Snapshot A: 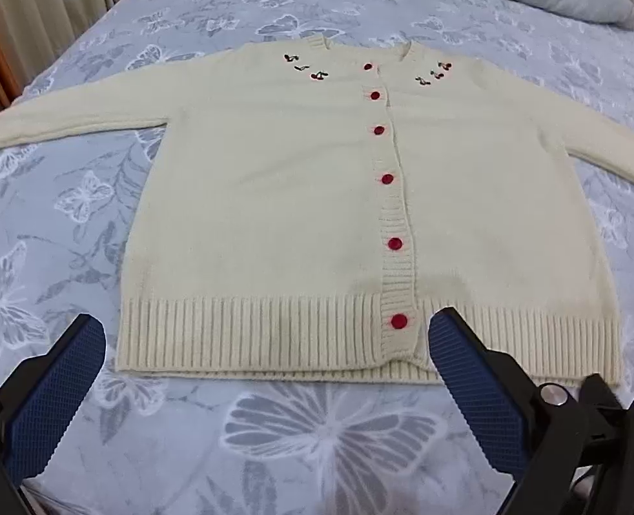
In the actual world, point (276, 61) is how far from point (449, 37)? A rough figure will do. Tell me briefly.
Straight-line distance, point (276, 61) to point (449, 37): 14 inches.
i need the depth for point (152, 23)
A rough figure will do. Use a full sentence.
Point (152, 23) has a depth from the camera of 26 inches.
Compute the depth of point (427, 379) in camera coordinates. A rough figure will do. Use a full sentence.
From the viewpoint of this photo, point (427, 379) is 12 inches away.
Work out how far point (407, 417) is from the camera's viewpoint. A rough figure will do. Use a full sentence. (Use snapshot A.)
From where the picture was taken, point (407, 417) is about 11 inches away.
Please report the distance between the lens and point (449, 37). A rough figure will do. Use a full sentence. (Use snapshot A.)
Point (449, 37) has a depth from the camera of 26 inches.
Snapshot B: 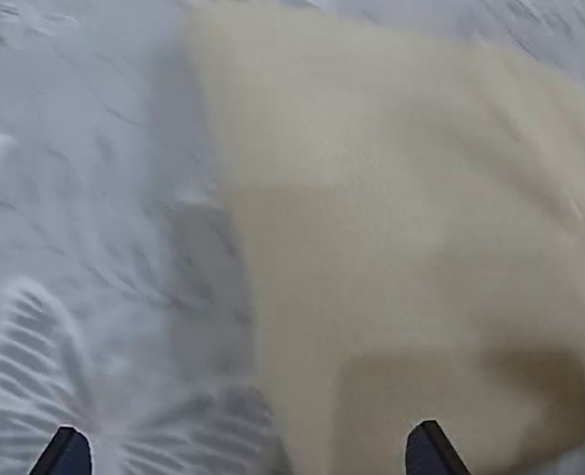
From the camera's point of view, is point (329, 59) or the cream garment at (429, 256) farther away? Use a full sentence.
Of the cream garment at (429, 256) and point (329, 59), the more remote from the camera is point (329, 59).
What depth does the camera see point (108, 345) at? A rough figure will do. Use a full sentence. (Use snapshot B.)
The distance from the camera to point (108, 345) is 10 inches.
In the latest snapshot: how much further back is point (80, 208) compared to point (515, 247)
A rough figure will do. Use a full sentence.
With point (515, 247) set to zero depth, point (80, 208) sits at 2 inches.
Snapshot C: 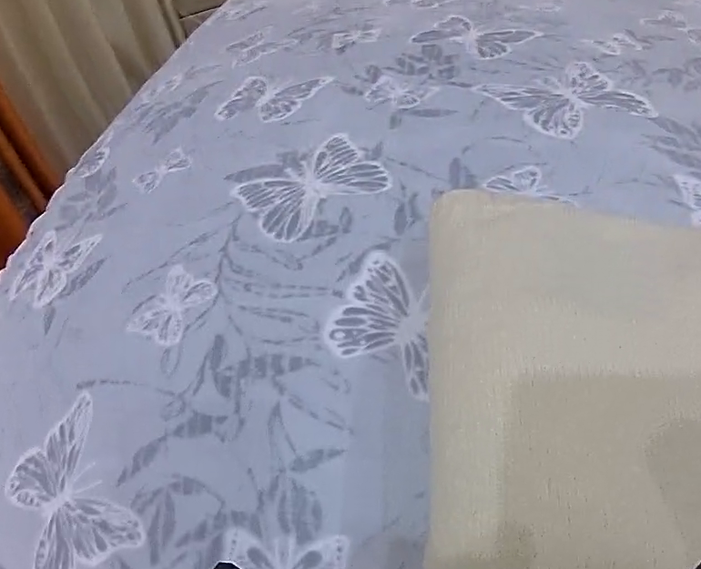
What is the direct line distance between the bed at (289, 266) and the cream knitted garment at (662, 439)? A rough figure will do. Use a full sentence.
distance from the bed at (289, 266) to the cream knitted garment at (662, 439) is roughly 11 inches
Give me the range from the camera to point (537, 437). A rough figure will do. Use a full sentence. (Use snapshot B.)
From where the picture was taken, point (537, 437) is about 8 inches away.
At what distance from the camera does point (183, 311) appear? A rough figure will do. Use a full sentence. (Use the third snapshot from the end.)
The camera sees point (183, 311) at a depth of 13 inches.
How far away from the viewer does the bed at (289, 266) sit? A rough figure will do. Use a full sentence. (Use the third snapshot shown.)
The camera depth at the bed at (289, 266) is 15 inches.
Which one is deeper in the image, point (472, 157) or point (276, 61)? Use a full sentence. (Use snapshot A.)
From the camera's viewpoint, the farther of point (276, 61) and point (472, 157) is point (276, 61).
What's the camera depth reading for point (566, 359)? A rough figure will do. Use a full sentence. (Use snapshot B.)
Point (566, 359) has a depth from the camera of 8 inches.
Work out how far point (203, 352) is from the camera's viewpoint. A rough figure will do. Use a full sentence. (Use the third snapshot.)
Point (203, 352) has a depth from the camera of 14 inches.
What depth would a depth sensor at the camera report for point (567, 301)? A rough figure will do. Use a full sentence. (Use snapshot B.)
By my estimate, point (567, 301) is 9 inches from the camera.
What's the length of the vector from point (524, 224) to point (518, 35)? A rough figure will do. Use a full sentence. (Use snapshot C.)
Measured in 3D, the distance from point (524, 224) to point (518, 35) is 17 inches.
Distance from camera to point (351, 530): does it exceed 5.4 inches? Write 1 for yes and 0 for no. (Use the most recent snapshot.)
1
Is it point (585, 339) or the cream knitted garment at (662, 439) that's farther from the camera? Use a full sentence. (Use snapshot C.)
When point (585, 339) and the cream knitted garment at (662, 439) are compared by camera distance, the farther is point (585, 339).
